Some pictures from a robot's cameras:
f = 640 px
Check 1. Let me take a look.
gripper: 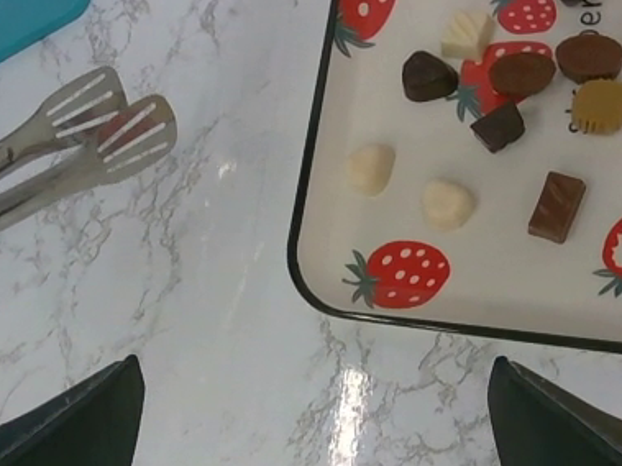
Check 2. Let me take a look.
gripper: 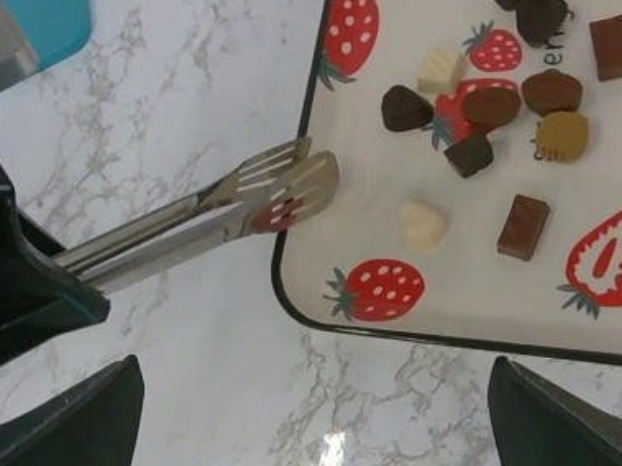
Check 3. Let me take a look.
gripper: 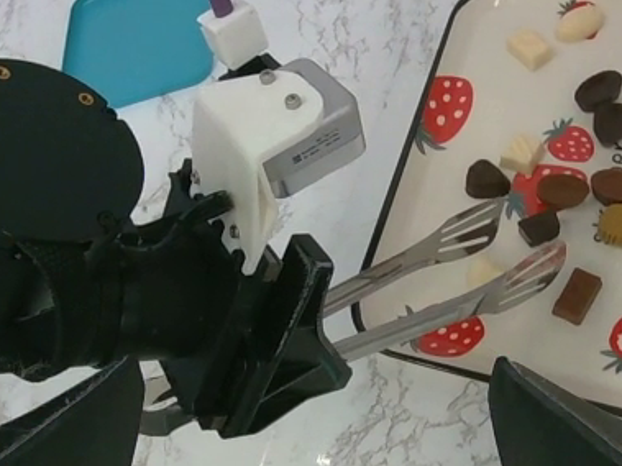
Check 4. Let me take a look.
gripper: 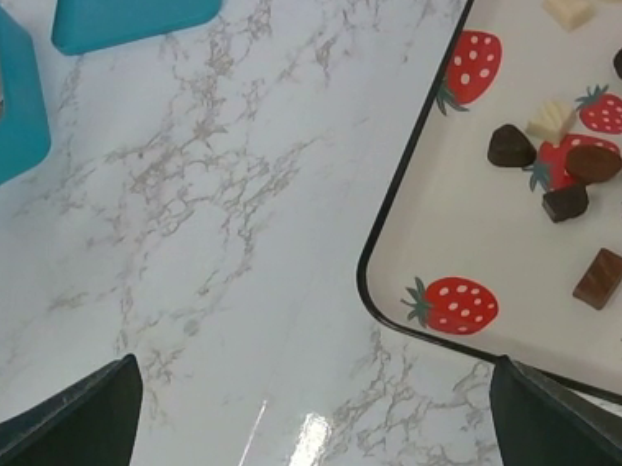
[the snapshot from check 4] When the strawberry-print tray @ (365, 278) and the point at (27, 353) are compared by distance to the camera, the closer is the strawberry-print tray @ (365, 278).
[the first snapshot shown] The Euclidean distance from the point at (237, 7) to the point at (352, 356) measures two hundred seventy-seven millimetres.
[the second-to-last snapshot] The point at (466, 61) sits five hundred sixty-four millimetres from the camera.
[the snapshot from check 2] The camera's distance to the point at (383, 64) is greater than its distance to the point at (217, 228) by one hundred thirteen millimetres.
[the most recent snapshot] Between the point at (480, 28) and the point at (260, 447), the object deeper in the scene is the point at (480, 28).
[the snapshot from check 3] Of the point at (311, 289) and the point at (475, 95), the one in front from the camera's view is the point at (311, 289).
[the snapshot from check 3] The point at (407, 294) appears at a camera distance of four hundred eighty-four millimetres.
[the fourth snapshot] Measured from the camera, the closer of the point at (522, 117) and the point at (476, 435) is the point at (476, 435).
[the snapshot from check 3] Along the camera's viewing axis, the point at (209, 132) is two hundred thirty-six millimetres out.
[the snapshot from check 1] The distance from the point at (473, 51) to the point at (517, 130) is sixty-four millimetres.
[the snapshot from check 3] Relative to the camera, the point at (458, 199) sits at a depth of five hundred eight millimetres.
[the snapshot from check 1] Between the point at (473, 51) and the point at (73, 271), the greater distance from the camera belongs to the point at (73, 271).
